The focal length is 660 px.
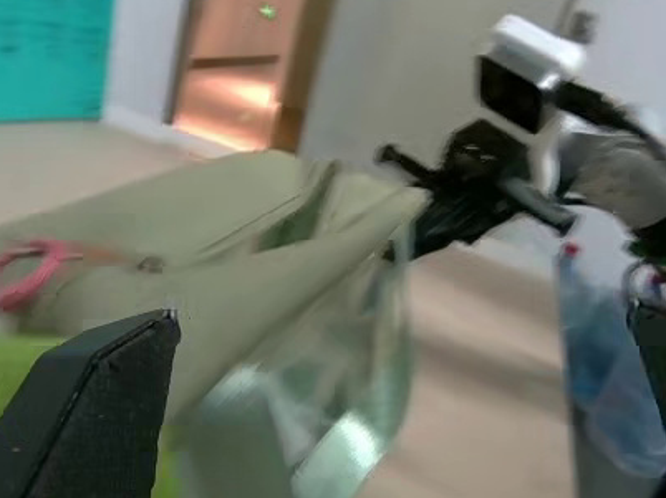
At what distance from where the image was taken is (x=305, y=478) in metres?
0.19

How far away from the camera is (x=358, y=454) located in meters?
0.23

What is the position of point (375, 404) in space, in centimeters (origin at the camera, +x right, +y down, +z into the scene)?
(1.6, 5.9, 24.2)

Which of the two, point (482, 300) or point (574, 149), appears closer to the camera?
point (574, 149)

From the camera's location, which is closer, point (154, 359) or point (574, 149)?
point (154, 359)

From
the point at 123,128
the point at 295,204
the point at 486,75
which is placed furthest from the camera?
the point at 123,128

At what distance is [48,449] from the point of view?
0.06 m

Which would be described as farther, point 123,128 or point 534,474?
point 123,128

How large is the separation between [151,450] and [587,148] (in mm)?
377

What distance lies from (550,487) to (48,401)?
0.36 m

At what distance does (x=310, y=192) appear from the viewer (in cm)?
26.1

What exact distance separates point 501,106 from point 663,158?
117 millimetres

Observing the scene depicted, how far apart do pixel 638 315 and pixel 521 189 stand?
0.28 meters

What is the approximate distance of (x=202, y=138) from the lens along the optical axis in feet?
2.90

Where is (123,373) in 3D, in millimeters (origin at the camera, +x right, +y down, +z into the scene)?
(-26, 16, 82)

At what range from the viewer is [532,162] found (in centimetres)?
37.4

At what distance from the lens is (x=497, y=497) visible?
34.7 cm

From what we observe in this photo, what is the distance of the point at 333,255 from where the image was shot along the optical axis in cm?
21.7

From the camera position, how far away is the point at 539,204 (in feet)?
1.21

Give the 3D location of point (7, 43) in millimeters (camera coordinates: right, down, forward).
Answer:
(-344, -217, 707)

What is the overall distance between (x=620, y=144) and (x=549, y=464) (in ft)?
0.66

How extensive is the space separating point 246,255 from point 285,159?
8.5 centimetres

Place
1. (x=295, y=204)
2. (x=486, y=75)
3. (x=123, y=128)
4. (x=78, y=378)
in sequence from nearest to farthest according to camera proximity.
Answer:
(x=78, y=378) → (x=295, y=204) → (x=486, y=75) → (x=123, y=128)
